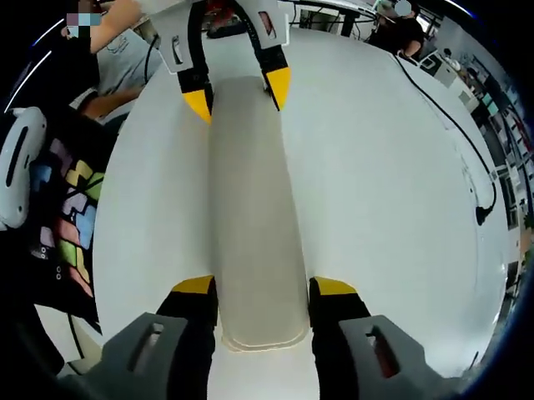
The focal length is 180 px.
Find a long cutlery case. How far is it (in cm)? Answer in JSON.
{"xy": [250, 208], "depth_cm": 10.4}
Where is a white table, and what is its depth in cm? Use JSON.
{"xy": [375, 192], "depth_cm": 14.3}
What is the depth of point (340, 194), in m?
0.14
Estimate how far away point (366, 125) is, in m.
0.17
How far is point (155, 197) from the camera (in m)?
0.14
